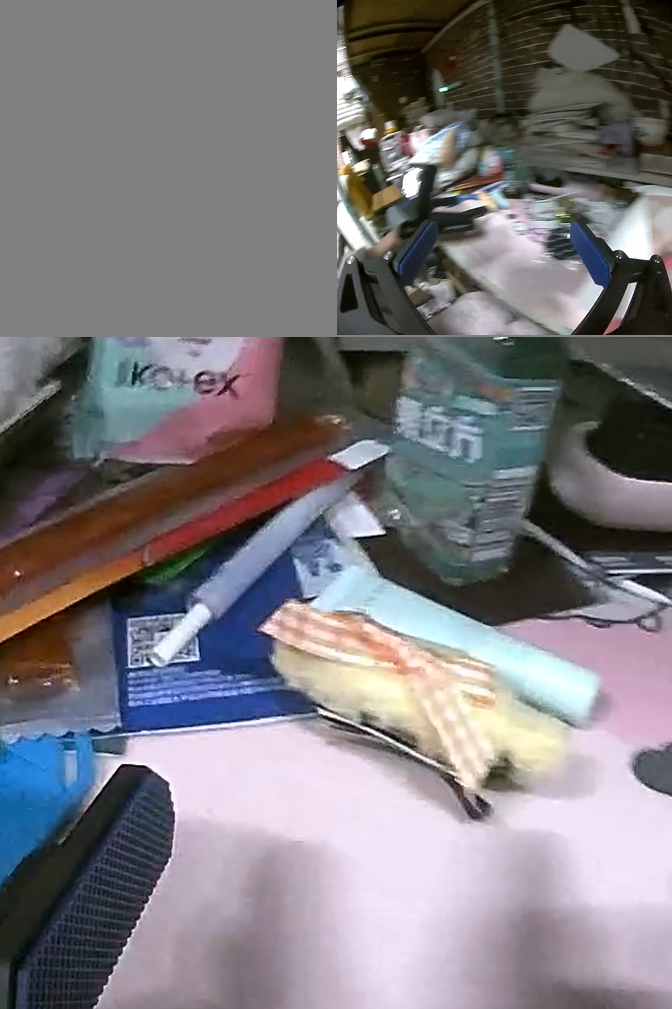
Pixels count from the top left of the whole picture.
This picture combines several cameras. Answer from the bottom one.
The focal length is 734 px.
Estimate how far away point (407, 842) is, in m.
0.154
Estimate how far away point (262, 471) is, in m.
0.235
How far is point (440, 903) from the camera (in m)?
0.143
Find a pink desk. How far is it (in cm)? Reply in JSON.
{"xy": [369, 914], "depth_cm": 13.8}
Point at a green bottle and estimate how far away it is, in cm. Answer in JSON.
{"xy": [478, 402], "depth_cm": 19.1}
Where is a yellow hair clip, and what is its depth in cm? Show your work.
Pixel: (418, 707)
Edge pixels: (277, 611), (549, 776)
Span in pixels = sqrt((549 - 277)^2 + (776 - 611)^2) = 318 px
Physical span ≈ 6.9 cm
Depth = focal length * physical span / span in pixels = 734 * 6.9 / 318 = 15.9 cm
